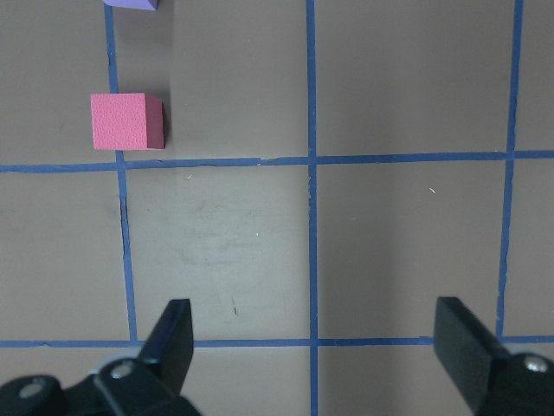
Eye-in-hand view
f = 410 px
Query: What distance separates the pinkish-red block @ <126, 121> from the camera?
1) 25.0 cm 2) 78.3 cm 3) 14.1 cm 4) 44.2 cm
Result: 4)
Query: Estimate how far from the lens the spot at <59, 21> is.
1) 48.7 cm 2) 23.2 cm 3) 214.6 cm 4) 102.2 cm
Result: 1)
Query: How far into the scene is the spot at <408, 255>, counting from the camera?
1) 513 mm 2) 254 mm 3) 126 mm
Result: 1)
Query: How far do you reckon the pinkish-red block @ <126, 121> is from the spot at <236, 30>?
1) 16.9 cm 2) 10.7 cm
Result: 1)
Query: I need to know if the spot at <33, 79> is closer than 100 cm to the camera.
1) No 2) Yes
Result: 2)
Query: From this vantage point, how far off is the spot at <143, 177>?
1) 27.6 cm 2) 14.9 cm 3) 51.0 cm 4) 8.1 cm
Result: 3)
